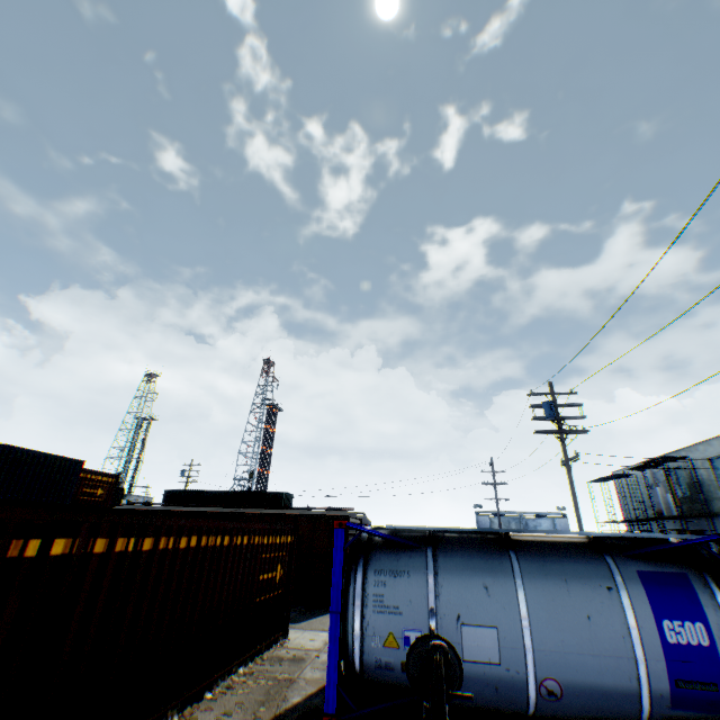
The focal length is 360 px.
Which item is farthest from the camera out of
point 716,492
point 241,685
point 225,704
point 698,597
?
point 716,492

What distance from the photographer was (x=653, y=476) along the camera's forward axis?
2911 centimetres

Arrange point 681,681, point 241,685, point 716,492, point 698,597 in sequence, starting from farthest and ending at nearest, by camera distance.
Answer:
1. point 716,492
2. point 241,685
3. point 698,597
4. point 681,681

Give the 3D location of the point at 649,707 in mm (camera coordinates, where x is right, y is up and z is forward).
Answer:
(4423, -5299, 5496)

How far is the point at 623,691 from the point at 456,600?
2663 millimetres

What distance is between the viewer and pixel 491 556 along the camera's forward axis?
265 inches

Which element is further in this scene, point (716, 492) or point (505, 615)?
point (716, 492)

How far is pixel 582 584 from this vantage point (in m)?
6.17

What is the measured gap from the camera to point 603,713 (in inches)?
223

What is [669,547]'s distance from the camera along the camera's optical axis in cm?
626

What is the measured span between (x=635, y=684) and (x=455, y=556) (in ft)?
9.94

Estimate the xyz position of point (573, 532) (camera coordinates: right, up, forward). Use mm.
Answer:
(3879, -3142, 6551)

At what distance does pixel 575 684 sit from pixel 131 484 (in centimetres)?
9159

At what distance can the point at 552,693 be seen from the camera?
573cm

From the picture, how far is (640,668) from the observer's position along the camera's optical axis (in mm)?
5566

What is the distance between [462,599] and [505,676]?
3.94 ft

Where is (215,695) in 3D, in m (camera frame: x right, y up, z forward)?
(-2.68, -6.23, 6.68)

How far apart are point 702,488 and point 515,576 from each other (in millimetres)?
32312

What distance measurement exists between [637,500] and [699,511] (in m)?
8.69

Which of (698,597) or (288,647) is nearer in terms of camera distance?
(698,597)

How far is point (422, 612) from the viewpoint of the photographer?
631 cm

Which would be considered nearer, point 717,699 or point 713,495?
point 717,699

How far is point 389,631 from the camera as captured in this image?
20.6 feet
